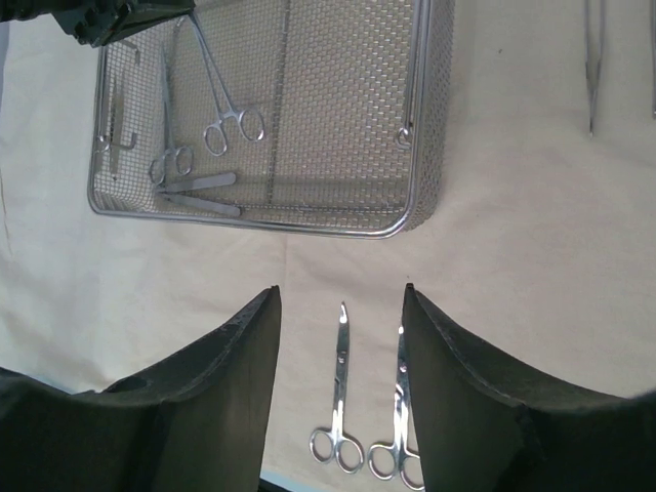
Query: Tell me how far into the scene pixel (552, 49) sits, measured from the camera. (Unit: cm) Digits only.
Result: 28.9
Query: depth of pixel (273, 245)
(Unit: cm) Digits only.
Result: 40.9
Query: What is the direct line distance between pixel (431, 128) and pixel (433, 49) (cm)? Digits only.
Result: 5.0
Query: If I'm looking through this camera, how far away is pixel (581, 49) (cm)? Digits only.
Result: 28.0
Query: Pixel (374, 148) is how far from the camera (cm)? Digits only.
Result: 35.7
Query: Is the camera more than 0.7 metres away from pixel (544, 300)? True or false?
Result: False
